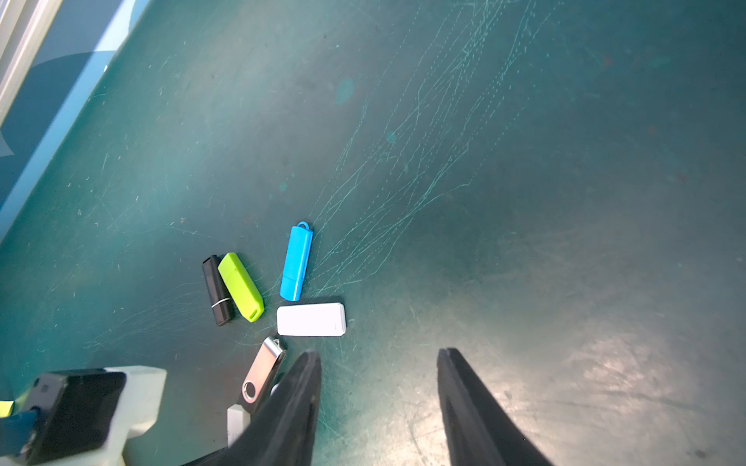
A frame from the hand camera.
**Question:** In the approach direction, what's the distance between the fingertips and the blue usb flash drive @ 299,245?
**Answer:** About 10.8 cm.

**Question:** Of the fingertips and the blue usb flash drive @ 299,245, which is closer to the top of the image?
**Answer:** The blue usb flash drive @ 299,245.

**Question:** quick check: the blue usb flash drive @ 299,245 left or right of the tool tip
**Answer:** Left.

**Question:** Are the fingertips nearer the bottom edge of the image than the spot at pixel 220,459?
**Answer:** No.

